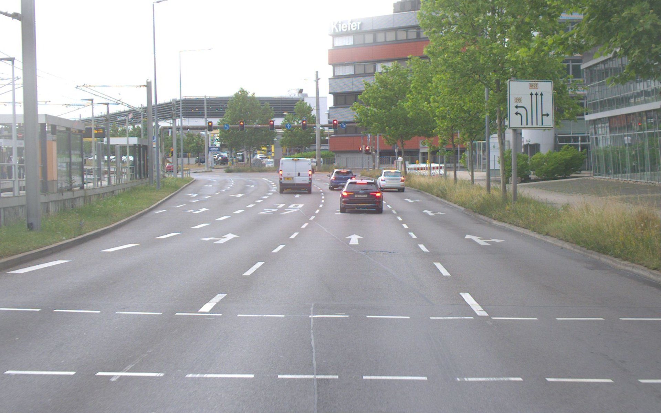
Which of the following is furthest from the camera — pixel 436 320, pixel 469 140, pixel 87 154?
pixel 469 140

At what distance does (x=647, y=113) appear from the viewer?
6758cm

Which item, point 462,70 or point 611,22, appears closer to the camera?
point 611,22

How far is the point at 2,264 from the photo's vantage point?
1839cm

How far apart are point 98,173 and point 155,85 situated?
27656 millimetres

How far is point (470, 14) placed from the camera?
4686 cm

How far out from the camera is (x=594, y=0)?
2365cm

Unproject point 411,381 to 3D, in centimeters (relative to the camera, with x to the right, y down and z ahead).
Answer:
(65, 139, 919)

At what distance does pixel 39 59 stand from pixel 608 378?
864 inches

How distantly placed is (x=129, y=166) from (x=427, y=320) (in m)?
52.7

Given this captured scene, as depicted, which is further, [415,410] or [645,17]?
[645,17]

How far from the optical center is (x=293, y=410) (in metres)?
8.00

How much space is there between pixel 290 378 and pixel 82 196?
36314 millimetres

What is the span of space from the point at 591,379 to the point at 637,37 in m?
12.4

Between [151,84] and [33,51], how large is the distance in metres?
49.6

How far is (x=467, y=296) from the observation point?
15942 millimetres

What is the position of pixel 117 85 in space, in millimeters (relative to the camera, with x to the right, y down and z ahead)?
(-13925, -7715, 78122)

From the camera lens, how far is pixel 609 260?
22.7 meters

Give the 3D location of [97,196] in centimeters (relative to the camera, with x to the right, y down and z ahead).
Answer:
(-950, -24, 4869)

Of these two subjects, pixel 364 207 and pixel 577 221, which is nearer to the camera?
pixel 577 221

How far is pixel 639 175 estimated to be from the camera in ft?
231

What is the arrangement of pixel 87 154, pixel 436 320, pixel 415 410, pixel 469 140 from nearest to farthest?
pixel 415 410 < pixel 436 320 < pixel 87 154 < pixel 469 140

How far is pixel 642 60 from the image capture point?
2445cm
